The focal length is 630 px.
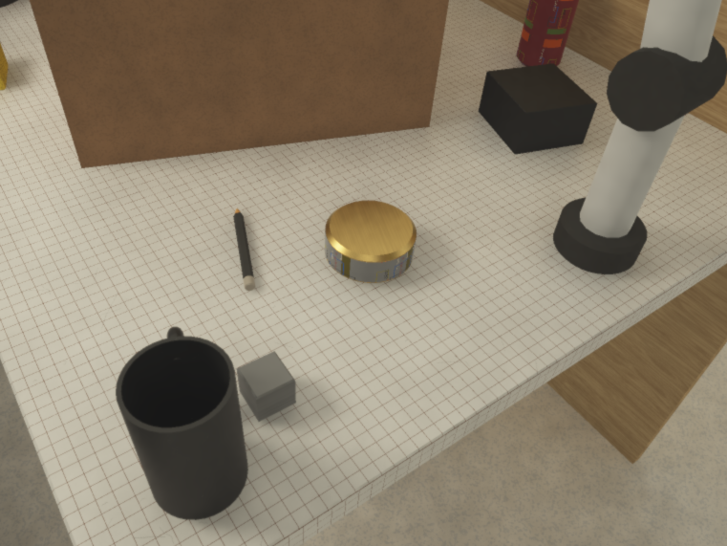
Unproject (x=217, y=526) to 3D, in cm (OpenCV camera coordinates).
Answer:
(-9.6, 16.7, 41.6)

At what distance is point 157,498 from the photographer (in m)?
0.414

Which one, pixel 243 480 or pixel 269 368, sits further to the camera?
pixel 269 368

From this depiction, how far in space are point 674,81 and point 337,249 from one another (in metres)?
0.295

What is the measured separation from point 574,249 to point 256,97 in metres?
0.364

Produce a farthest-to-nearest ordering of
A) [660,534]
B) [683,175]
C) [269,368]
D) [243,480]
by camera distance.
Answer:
[660,534], [683,175], [269,368], [243,480]

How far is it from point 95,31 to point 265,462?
421 millimetres

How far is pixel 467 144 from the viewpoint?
0.752 meters

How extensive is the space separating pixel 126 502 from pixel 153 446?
10.1 centimetres

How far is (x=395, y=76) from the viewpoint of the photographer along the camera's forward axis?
0.710 meters

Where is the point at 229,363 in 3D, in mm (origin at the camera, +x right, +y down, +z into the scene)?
(-79, 54, 375)

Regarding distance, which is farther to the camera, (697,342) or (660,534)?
(660,534)

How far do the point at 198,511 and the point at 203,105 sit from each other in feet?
1.387

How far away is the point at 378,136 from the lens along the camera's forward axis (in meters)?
0.753

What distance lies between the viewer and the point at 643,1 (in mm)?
829

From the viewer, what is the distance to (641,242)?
1.950ft

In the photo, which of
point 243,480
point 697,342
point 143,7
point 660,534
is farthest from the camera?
point 660,534

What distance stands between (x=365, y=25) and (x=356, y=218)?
216 millimetres

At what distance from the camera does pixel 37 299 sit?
0.543 m

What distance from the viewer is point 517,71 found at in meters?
0.770

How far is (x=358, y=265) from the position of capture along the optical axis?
562 millimetres

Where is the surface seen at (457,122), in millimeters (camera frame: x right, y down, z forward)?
(116, -186, 785)

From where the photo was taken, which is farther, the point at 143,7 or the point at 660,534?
the point at 660,534
